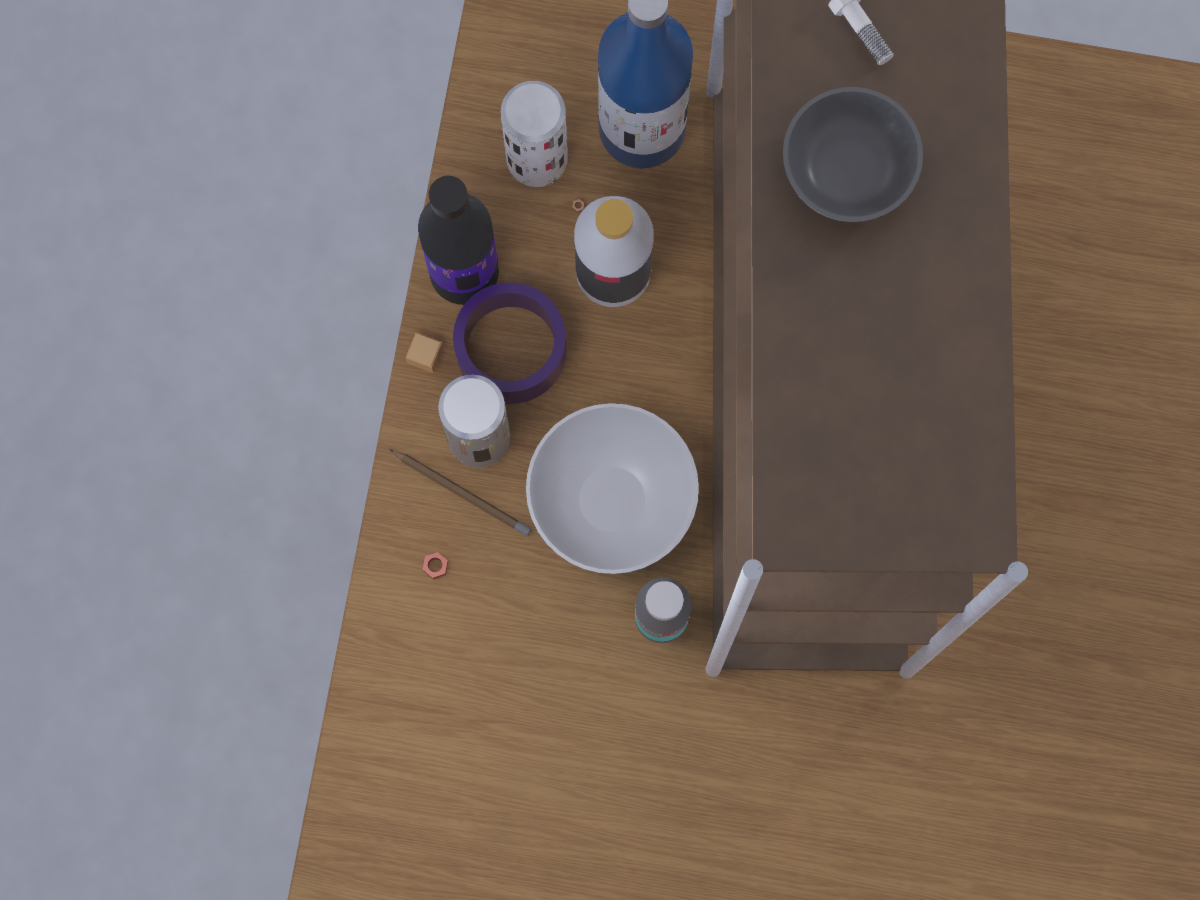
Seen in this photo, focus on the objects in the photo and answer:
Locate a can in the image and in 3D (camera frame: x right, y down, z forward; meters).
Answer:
(475,420), at (-0.099, -0.024, 2.048)

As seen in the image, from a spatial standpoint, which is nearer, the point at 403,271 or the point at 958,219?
the point at 958,219

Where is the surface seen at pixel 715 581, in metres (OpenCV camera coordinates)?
(0.097, 0.110, 2.148)

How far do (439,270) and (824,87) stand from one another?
0.557 metres

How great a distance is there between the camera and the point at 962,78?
5.343ft

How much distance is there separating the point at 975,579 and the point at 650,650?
0.280 metres

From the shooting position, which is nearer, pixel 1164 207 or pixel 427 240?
pixel 427 240

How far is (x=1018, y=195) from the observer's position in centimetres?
222.1

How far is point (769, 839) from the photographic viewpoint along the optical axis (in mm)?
2117

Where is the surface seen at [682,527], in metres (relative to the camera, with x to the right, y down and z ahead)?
(0.068, 0.064, 2.121)

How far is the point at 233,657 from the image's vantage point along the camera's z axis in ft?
10.120

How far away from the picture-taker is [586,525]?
85.13 inches

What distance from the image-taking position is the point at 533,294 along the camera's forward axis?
2.156m

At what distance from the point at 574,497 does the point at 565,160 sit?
0.291 m

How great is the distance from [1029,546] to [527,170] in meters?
0.530

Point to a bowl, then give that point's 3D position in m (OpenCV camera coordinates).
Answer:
(612, 488), at (0.011, 0.033, 2.169)

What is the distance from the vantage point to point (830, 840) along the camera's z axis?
2.117 meters

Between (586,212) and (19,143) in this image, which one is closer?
(586,212)

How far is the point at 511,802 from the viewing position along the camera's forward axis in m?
2.123
